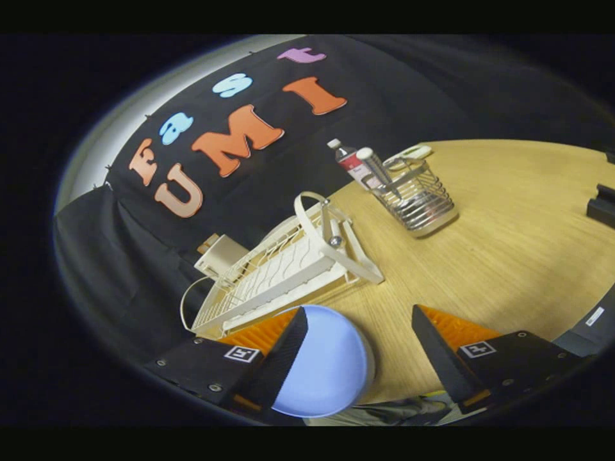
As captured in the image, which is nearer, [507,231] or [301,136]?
[507,231]

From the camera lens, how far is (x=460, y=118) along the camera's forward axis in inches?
23.74

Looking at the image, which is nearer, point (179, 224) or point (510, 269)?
point (510, 269)

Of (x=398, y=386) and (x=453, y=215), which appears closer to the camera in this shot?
(x=398, y=386)

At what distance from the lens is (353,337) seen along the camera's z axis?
181 millimetres

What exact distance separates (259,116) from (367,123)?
1.388ft

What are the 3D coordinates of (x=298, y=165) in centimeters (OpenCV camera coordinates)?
(-4.2, -29.2, 79.2)

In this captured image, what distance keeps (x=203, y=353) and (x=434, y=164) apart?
485mm

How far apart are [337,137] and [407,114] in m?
0.313

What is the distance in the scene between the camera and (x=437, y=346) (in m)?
0.075

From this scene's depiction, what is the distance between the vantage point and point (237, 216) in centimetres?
91.3

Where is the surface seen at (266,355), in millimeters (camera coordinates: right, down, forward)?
(-23, 66, 81)

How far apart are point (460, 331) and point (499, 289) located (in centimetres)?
9.4

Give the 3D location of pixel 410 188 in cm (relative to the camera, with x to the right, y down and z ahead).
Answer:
(11.4, -5.6, 21.3)

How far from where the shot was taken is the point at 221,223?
0.936 meters

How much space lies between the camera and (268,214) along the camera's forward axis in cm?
90.0

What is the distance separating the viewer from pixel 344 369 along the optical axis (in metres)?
0.158

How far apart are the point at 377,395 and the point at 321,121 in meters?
0.872

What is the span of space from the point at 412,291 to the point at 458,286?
0.051 m

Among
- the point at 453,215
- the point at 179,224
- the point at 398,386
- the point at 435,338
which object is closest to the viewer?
the point at 435,338

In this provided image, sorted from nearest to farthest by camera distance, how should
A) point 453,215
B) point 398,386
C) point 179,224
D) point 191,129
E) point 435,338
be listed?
1. point 435,338
2. point 398,386
3. point 453,215
4. point 191,129
5. point 179,224

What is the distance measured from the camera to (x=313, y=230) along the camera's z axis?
21.3 centimetres

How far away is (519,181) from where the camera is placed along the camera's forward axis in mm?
166
